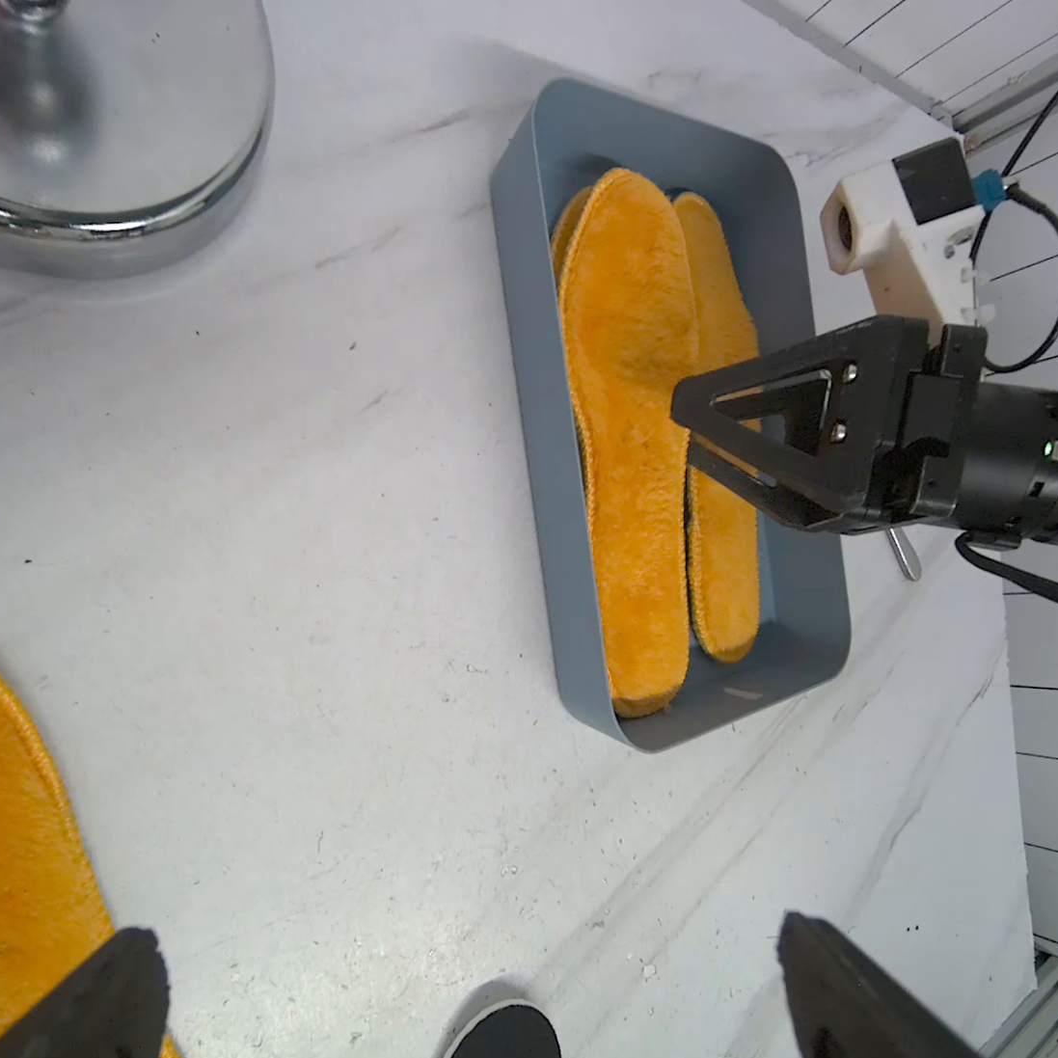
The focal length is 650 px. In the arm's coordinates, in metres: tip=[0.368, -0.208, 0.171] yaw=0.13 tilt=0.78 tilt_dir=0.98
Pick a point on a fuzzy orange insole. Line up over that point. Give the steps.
Fuzzy orange insole: pixel (626, 286)
Spot straight below the gripper: (207, 771)
Error right in the image ≈ 0.178 m
Error up in the image ≈ 0.198 m
Image right, in the arm's axes = (cos(yaw), sin(yaw)) = (cos(0.13), sin(0.13)) = (0.992, 0.130)
Image up, in the arm's axes = (-sin(yaw), cos(yaw)) = (-0.130, 0.992)
Move = error right * image right + error up * image up = 0.178 * (0.992, 0.130) + 0.198 * (-0.130, 0.992) = (0.151, 0.220) m
Goal = tip + move = (0.368, -0.208) + (0.151, 0.220) = (0.519, 0.012) m
Length of the move = sqrt(0.151^2 + 0.220^2) = 0.267 m
Lined up to begin with (within 0.02 m)? 0.267 >= 0.02, so no
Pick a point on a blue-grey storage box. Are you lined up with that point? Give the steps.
Blue-grey storage box: pixel (587, 130)
Spot straight below the gripper: (207, 771)
Error right in the image ≈ 0.152 m
Error up in the image ≈ 0.259 m
Image right, in the arm's axes = (cos(yaw), sin(yaw)) = (cos(0.13), sin(0.13)) = (0.992, 0.130)
Image up, in the arm's axes = (-sin(yaw), cos(yaw)) = (-0.130, 0.992)
Move = error right * image right + error up * image up = 0.152 * (0.992, 0.130) + 0.259 * (-0.130, 0.992) = (0.117, 0.277) m
Goal = tip + move = (0.368, -0.208) + (0.117, 0.277) = (0.485, 0.069) m
Length of the move = sqrt(0.117^2 + 0.277^2) = 0.301 m
Lined up (within 0.02 m)? 0.301 >= 0.02, so no
